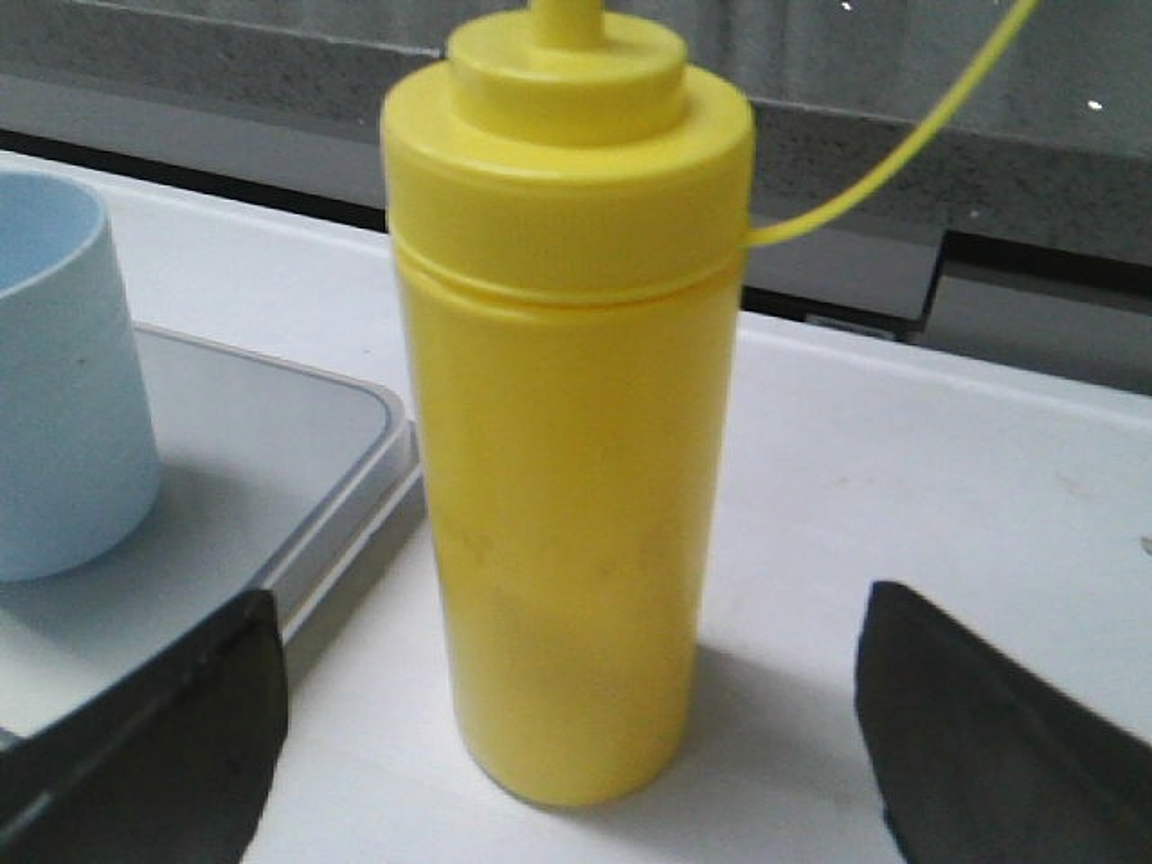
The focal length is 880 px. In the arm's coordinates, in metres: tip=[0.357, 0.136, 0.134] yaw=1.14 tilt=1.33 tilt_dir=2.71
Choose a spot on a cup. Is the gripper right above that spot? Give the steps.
Cup: pixel (78, 441)
Where the gripper would land: below the picture
Error right in the picture: about -0.118 m
Error up in the picture: about 0.090 m
Picture right, in the arm's axes = (cos(yaw), sin(yaw)) = (cos(1.14), sin(1.14)) = (0.418, 0.909)
Picture up, in the arm's axes = (-sin(yaw), cos(yaw)) = (-0.909, 0.418)
Move = error right * picture right + error up * picture up = -0.118 * (0.418, 0.909) + 0.090 * (-0.909, 0.418) = (-0.131, -0.070) m
Target = tip + move = (0.357, 0.136) + (-0.131, -0.070) = (0.226, 0.066) m
Distance to move = sqrt((-0.131)^2 + (-0.070)^2) = 0.149 m
Lined up (within 0.02 m)? 0.149 >= 0.02, so no
